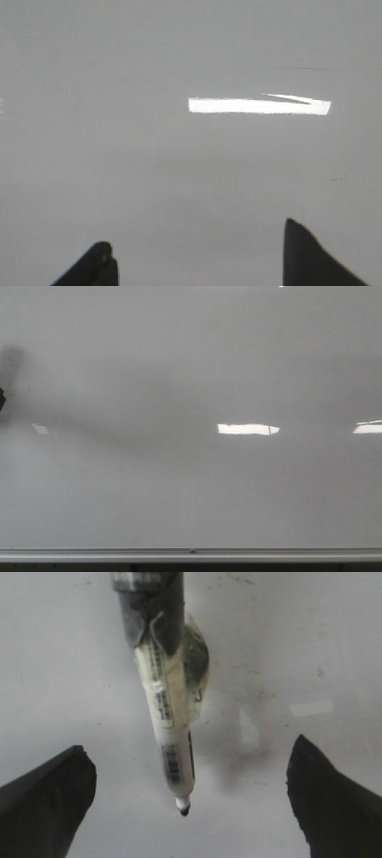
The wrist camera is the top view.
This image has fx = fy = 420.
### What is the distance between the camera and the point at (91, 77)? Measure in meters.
Approx. 0.395 m.

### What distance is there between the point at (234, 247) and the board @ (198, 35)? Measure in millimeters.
Approx. 197 mm.

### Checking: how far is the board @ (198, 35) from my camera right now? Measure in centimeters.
Approx. 38.4 cm.

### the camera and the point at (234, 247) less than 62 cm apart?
Yes.

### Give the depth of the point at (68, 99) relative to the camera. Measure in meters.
Approx. 0.398 m.

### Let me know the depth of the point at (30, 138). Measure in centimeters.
Approx. 40.3 cm.

